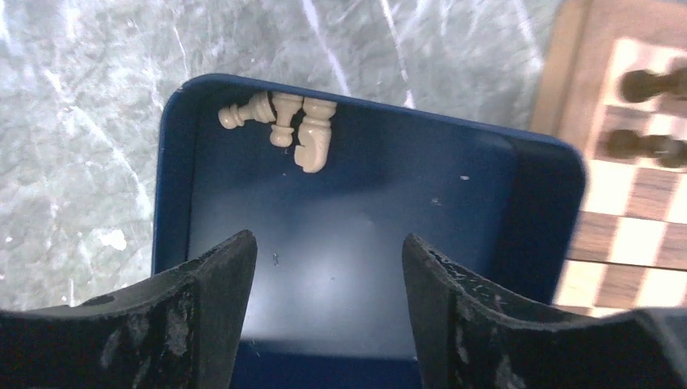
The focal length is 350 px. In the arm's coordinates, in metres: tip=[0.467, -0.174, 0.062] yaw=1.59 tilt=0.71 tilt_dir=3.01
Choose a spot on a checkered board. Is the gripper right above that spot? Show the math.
Checkered board: pixel (623, 275)
Where the gripper would land: (320, 210)
Gap right in the picture ≈ 0.183 m
Gap up in the picture ≈ -0.040 m
Picture right, in the arm's axes = (cos(yaw), sin(yaw)) = (cos(1.59), sin(1.59)) = (-0.019, 1.000)
Picture up, in the arm's axes = (-sin(yaw), cos(yaw)) = (-1.000, -0.019)
Move = gap right * picture right + gap up * picture up = 0.183 * (-0.019, 1.000) + (-0.040) * (-1.000, -0.019) = (0.037, 0.184) m
Target = tip + move = (0.467, -0.174) + (0.037, 0.184) = (0.504, 0.010) m
Length of the move = sqrt(0.037^2 + 0.184^2) = 0.188 m
Lined up (within 0.02 m)? 0.188 >= 0.02, so no
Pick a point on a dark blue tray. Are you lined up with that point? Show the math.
Dark blue tray: pixel (471, 184)
Where the gripper would land: (320, 210)
Gap right in the picture ≈ 0.089 m
Gap up in the picture ≈ 0.014 m
Picture right, in the arm's axes = (cos(yaw), sin(yaw)) = (cos(1.59), sin(1.59)) = (-0.019, 1.000)
Picture up, in the arm's axes = (-sin(yaw), cos(yaw)) = (-1.000, -0.019)
Move = gap right * picture right + gap up * picture up = 0.089 * (-0.019, 1.000) + 0.014 * (-1.000, -0.019) = (-0.016, 0.089) m
Target = tip + move = (0.467, -0.174) + (-0.016, 0.089) = (0.451, -0.085) m
Length of the move = sqrt((-0.016)^2 + 0.089^2) = 0.090 m
Lined up (within 0.02 m)? 0.090 >= 0.02, so no
